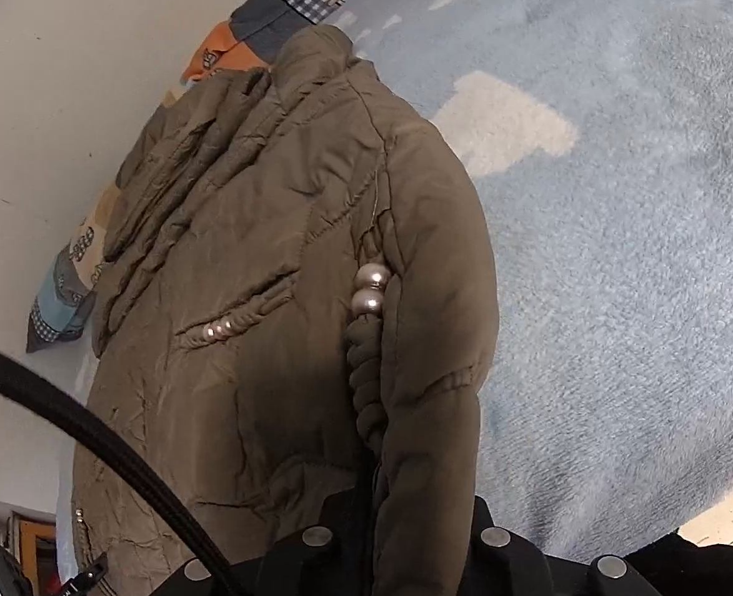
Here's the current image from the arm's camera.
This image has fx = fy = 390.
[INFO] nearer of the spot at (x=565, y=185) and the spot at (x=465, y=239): The spot at (x=465, y=239)
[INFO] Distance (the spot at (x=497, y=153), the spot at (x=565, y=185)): 4.1 centimetres
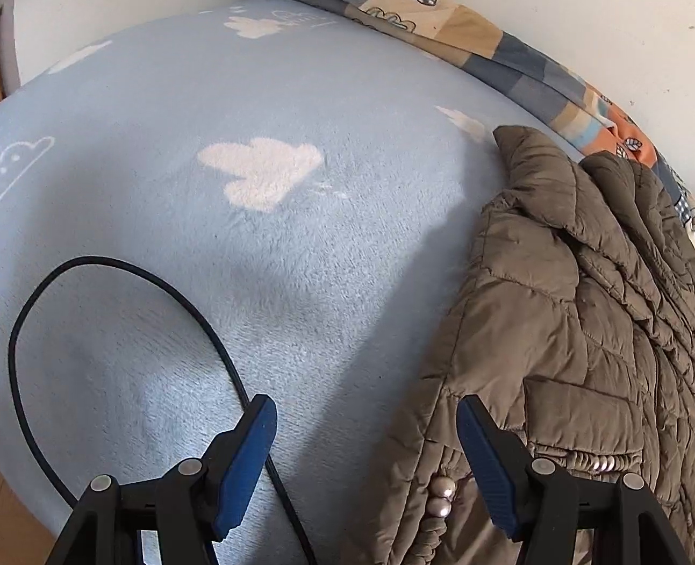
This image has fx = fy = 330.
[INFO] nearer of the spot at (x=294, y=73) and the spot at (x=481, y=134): The spot at (x=294, y=73)
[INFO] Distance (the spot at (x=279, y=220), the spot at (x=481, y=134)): 33.8 centimetres
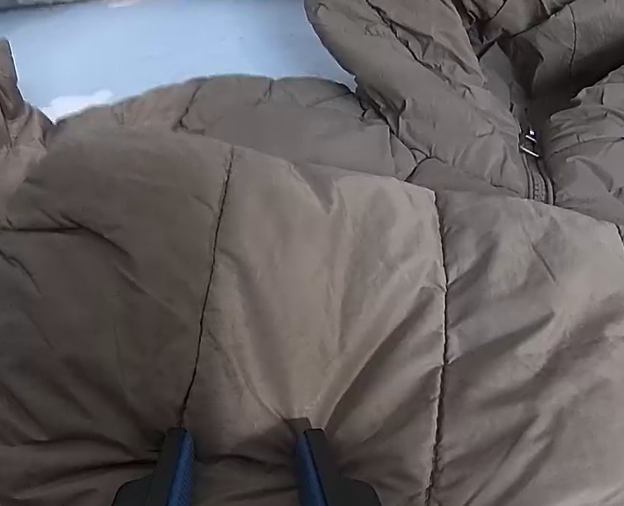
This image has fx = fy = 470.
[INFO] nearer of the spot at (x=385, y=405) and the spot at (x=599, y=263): The spot at (x=385, y=405)
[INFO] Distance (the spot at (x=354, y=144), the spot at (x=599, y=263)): 11.3 centimetres
